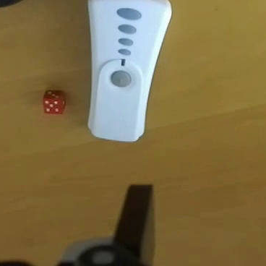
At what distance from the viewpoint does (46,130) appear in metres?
0.491

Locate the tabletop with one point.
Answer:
[247, 58]

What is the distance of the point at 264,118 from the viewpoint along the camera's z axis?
0.469 metres

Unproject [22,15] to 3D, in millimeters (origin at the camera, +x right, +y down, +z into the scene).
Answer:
(-85, -92, 431)

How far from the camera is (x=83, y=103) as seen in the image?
1.549ft

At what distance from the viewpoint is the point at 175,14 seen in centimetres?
42.0

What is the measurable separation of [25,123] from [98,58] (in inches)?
4.40

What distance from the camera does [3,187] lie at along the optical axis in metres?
0.531

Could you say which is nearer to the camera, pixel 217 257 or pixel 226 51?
pixel 226 51

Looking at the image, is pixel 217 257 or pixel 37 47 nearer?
pixel 37 47

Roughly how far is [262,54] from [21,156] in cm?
24.0

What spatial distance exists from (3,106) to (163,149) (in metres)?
0.146

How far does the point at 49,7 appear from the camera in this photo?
0.425 metres

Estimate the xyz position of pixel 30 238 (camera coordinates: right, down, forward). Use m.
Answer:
(-0.106, 0.111, 0.568)

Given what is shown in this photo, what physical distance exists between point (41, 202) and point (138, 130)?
0.145 meters

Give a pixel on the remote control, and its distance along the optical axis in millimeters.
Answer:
(125, 66), 414 millimeters

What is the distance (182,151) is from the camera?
494 millimetres

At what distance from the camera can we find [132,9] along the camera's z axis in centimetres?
39.1
